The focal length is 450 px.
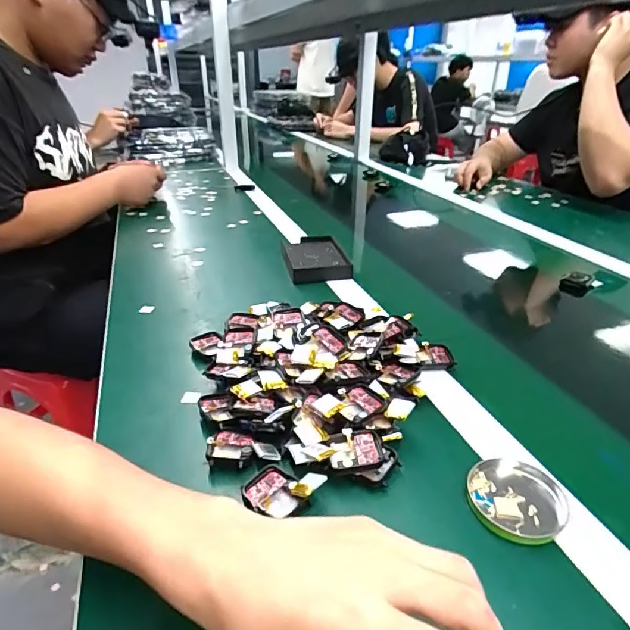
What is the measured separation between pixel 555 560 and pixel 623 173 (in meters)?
0.943

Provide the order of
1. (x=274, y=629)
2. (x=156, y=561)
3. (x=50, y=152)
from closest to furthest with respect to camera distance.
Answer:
(x=274, y=629)
(x=156, y=561)
(x=50, y=152)

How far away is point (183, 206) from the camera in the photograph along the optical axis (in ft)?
3.295

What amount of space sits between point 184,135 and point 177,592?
4.647 ft

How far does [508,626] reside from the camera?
0.251 metres

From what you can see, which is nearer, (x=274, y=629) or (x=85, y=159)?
(x=274, y=629)

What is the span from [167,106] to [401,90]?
1.039 metres

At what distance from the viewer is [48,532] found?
255 mm

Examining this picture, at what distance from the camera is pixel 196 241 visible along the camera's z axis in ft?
2.607

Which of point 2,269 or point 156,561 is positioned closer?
point 156,561

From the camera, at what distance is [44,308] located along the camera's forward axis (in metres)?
0.886

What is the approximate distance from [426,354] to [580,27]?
103.1cm

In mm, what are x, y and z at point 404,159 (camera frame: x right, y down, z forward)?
(297, -516, 1476)

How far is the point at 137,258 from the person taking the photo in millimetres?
726

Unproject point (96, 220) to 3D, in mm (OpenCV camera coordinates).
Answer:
(-441, -192, 900)

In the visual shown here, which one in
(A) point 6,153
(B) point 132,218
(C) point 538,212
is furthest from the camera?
(C) point 538,212

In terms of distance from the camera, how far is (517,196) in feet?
3.731

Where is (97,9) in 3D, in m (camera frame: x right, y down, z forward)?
(-0.371, -0.522, 0.762)

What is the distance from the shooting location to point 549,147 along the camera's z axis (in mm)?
1326

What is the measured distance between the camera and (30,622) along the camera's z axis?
34.99 inches

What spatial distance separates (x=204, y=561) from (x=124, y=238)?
70.1 cm

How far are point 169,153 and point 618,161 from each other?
46.38 inches

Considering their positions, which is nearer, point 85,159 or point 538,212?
point 85,159
